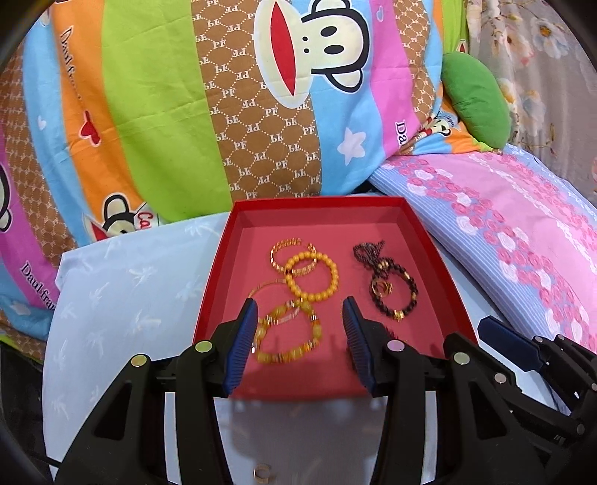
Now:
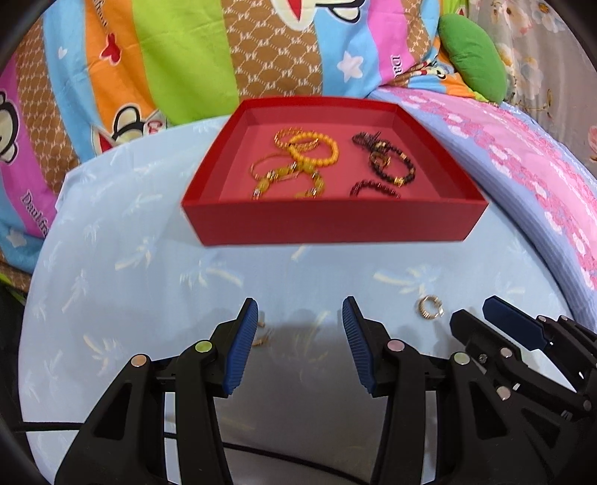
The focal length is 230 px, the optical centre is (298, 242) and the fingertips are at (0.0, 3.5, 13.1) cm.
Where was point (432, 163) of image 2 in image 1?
[436, 287]
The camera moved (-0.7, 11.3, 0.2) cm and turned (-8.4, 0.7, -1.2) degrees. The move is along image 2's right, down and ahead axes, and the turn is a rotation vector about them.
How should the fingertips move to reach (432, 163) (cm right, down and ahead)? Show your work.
In image 1: (436, 287)
Lens distortion: too large to triangulate
Depth: about 22.7 cm
Right of the camera: about 15.8 cm
Down from the camera: about -9.3 cm
From the fingertips = (right, down, depth) - fingertips = (15.8, -9.3, 22.7) - (0.0, 3.5, 13.1) = (15.8, -12.8, 9.6) cm
Would the fingertips close on that exact spot? no
